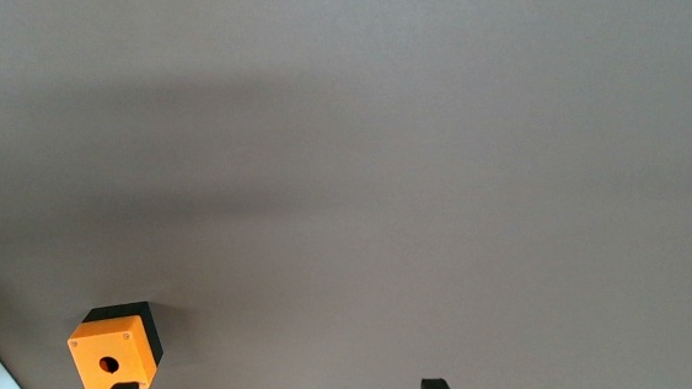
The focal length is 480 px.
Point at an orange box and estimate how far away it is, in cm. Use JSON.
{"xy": [111, 352], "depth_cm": 51.8}
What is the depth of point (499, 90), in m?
0.492
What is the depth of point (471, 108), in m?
0.498
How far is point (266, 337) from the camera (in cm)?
59.0
